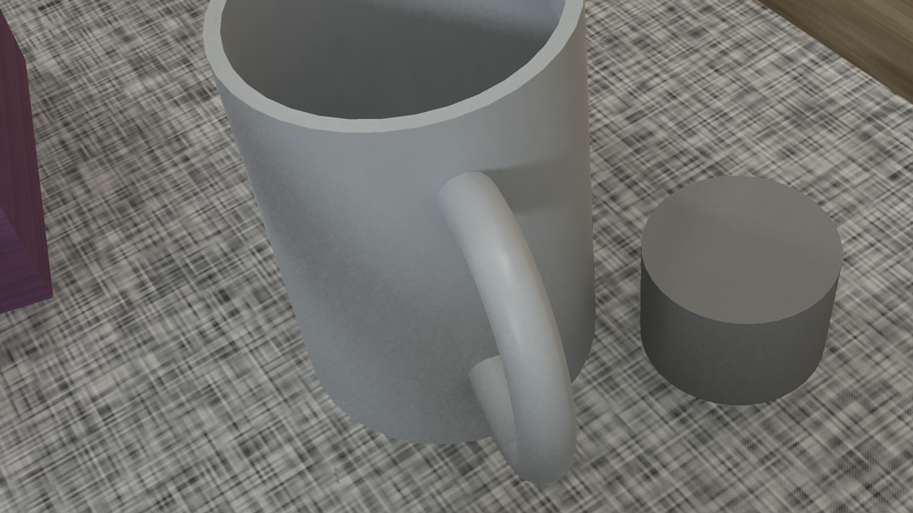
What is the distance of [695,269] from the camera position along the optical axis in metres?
0.239

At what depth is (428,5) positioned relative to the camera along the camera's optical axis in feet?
0.795

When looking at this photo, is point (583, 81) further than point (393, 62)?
No

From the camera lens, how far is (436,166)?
0.191 m

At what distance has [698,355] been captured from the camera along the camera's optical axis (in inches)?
9.49

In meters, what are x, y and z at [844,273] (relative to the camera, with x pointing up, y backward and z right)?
(-0.004, -0.269, 0.087)

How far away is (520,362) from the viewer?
181mm

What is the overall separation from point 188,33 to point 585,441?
18.2 centimetres

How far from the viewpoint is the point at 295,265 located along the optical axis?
0.223m

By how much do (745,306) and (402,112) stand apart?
85mm

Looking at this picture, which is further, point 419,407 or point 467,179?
point 419,407

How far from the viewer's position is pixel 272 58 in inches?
9.11

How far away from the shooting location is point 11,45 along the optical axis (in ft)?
1.098

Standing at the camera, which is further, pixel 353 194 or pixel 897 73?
pixel 897 73

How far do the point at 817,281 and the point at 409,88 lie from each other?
94 mm

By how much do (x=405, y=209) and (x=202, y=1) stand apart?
19.3 cm

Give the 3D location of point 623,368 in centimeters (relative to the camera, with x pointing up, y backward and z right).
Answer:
(-2.4, -25.9, 3.6)
